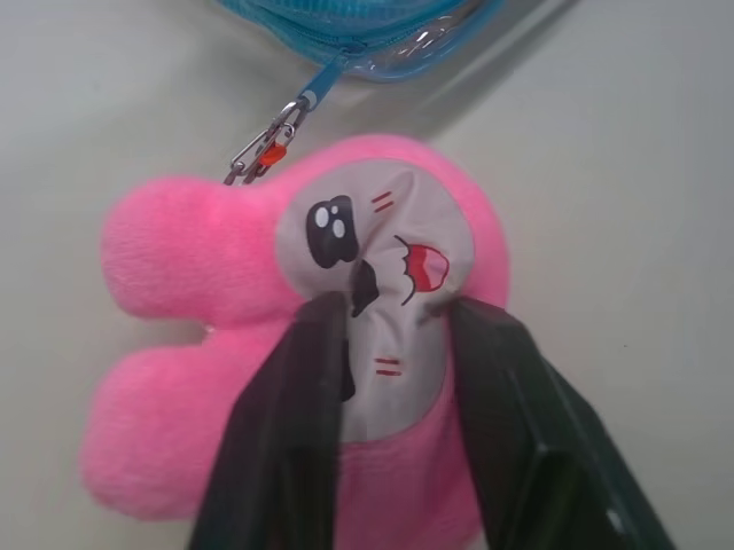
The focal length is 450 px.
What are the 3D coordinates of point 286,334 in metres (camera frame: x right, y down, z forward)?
(-0.014, 0.010, 0.076)

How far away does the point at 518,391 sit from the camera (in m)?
0.065

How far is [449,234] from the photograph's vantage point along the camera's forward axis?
9.6 cm

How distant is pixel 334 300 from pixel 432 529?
0.153ft

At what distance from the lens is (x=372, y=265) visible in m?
0.096

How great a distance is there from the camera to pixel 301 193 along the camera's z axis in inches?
3.89

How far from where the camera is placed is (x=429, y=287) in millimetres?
93

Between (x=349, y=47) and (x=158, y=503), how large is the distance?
0.117m

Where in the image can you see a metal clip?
(266,142)

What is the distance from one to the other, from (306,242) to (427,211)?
1.05 inches

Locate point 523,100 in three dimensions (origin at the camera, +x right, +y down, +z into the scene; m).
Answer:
(0.043, -0.049, 0.124)

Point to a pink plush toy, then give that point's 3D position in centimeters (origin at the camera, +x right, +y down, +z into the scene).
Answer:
(231, 332), at (-2.9, 1.2, 9.7)

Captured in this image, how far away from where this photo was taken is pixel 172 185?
9.6cm

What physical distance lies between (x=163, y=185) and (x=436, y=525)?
87 millimetres

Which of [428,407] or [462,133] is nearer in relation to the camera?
[428,407]

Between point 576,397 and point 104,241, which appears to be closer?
point 576,397

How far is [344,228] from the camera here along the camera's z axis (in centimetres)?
9.6

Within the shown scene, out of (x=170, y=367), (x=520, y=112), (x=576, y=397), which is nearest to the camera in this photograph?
(x=576, y=397)

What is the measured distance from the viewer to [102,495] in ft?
0.244
